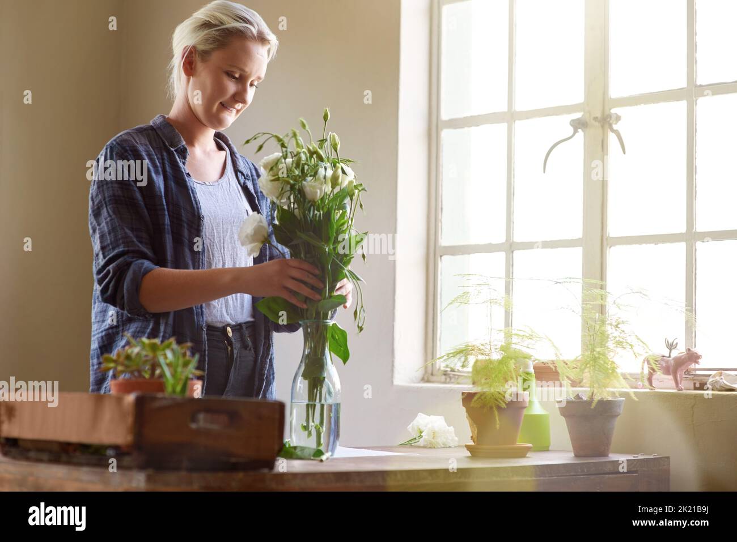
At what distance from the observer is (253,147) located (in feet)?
10.5

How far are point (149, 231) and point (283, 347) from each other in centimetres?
130

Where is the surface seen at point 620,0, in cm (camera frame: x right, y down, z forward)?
(76, -81, 262)

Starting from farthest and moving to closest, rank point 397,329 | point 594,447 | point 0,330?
point 0,330
point 397,329
point 594,447

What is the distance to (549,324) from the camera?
2.62 metres

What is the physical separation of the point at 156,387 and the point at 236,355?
727 millimetres

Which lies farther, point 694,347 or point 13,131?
point 13,131

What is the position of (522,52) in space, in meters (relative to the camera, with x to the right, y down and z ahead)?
(0.50, -0.71, 2.83)

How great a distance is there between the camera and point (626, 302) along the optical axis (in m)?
2.41

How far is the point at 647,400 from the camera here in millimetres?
2090

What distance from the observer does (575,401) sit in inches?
72.0

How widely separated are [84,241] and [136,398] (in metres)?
2.72

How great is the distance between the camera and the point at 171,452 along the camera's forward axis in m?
1.04

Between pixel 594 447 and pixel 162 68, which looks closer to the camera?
pixel 594 447

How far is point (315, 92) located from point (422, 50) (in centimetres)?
40

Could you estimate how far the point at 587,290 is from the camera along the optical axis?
2.23 m

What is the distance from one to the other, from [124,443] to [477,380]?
89 cm

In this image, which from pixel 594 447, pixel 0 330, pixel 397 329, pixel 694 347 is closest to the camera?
pixel 594 447

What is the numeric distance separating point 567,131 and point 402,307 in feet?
2.48

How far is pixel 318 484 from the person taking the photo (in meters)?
1.17

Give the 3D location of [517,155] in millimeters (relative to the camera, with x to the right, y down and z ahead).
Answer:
(477, -371, 2793)

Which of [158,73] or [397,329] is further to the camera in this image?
[158,73]
